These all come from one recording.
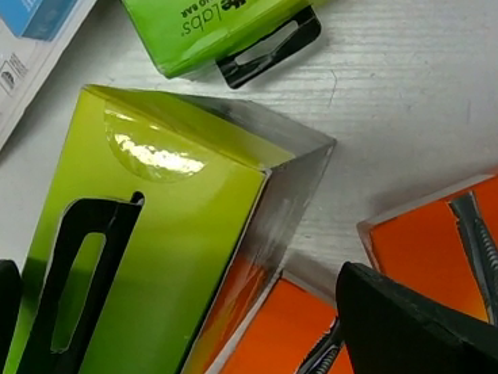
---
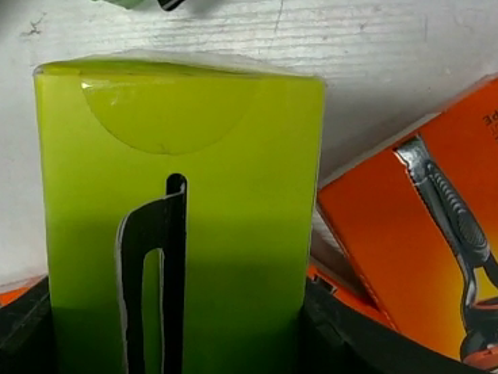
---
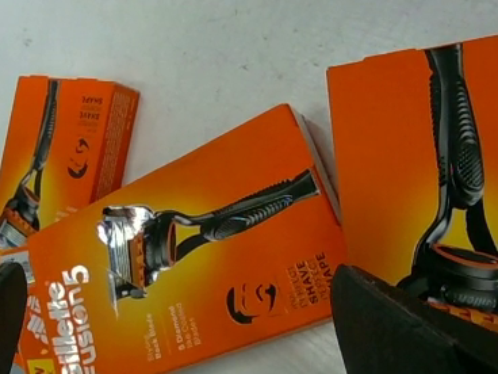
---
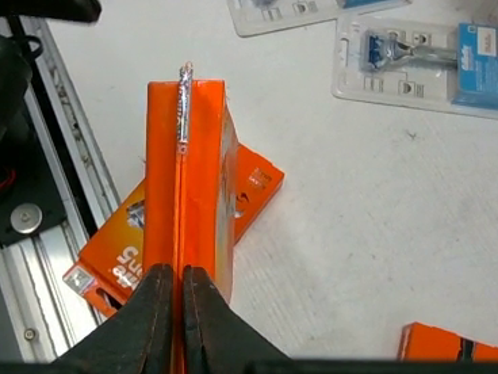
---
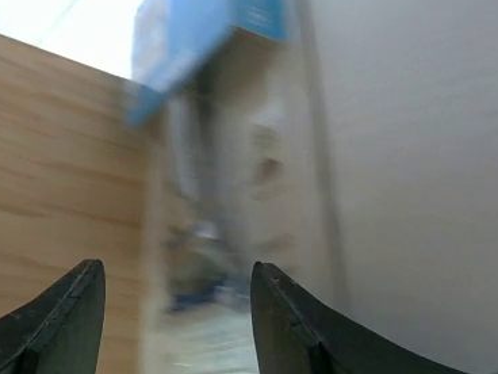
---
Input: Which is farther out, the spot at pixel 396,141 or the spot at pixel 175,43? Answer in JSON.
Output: {"value": "spot at pixel 175,43"}
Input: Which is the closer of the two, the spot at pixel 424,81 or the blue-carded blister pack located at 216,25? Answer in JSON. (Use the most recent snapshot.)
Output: {"value": "spot at pixel 424,81"}
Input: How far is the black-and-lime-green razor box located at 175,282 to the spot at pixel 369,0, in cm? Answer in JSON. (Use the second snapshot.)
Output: {"value_cm": 20.3}
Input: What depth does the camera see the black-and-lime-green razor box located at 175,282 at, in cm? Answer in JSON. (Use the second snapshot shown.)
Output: {"value_cm": 10.3}
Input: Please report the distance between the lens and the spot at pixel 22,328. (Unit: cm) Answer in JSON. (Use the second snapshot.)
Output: {"value_cm": 9.0}
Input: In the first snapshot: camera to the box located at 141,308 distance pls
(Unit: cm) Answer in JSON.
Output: {"value_cm": 13.4}
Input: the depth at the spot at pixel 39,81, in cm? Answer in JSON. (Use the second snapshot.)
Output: {"value_cm": 9.1}
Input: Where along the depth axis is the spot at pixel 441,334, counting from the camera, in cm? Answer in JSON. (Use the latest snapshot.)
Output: {"value_cm": 11.8}
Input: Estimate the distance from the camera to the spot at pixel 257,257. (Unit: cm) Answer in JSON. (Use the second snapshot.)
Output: {"value_cm": 10.3}
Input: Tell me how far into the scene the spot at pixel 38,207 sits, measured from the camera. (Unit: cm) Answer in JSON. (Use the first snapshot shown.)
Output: {"value_cm": 34.5}
